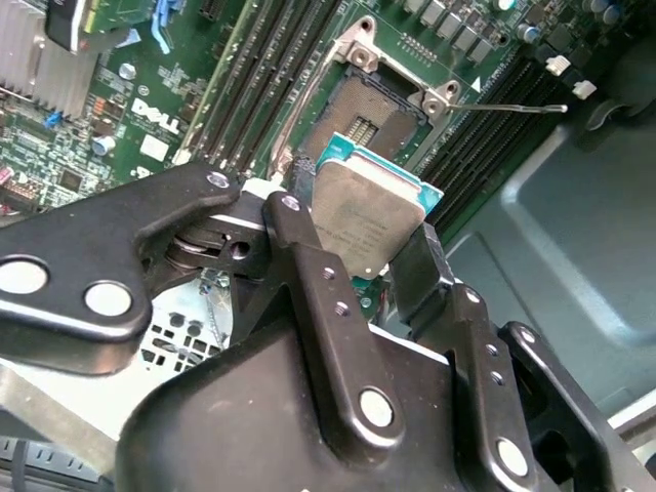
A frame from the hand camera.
Q: Camera distance of pixel column 417, row 302?
A: Roughly 130 millimetres from the viewpoint.
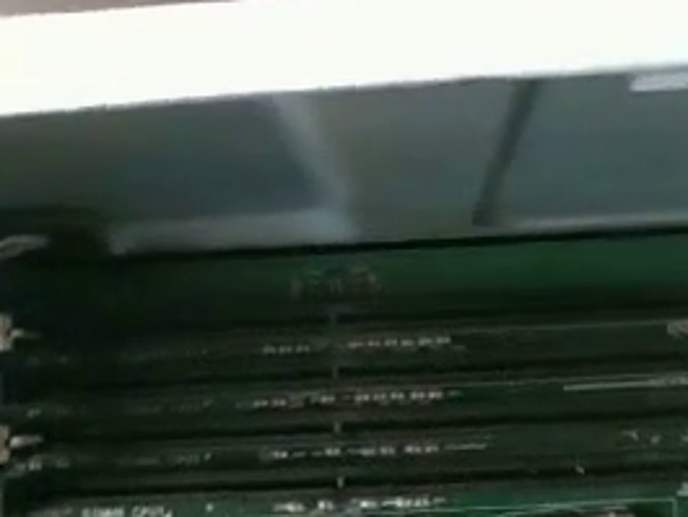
Q: Camera distance of pixel column 232, row 313?
A: Roughly 201 millimetres from the viewpoint.
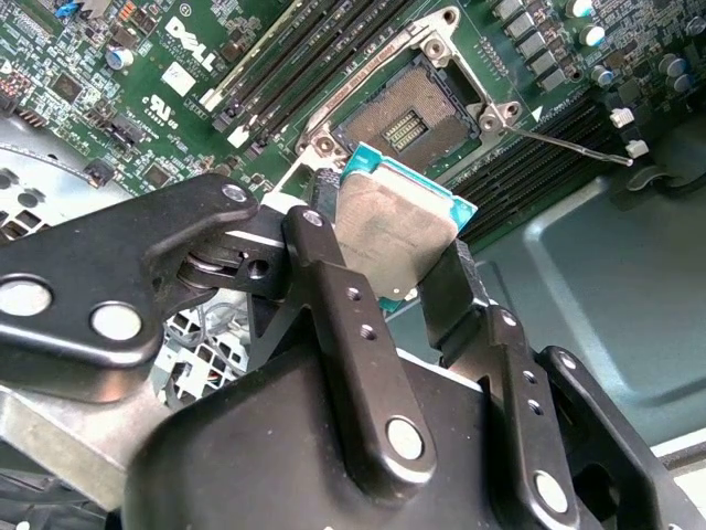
Q: Camera distance of pixel column 29, row 137?
A: Roughly 249 millimetres from the viewpoint.
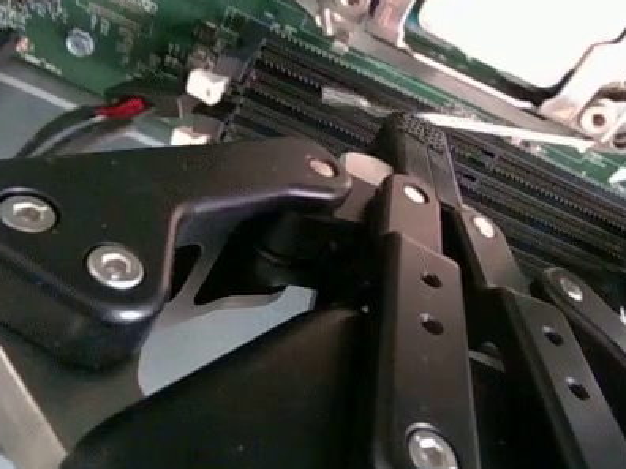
Q: Camera distance of pixel column 285, row 220?
A: Roughly 108 millimetres from the viewpoint.
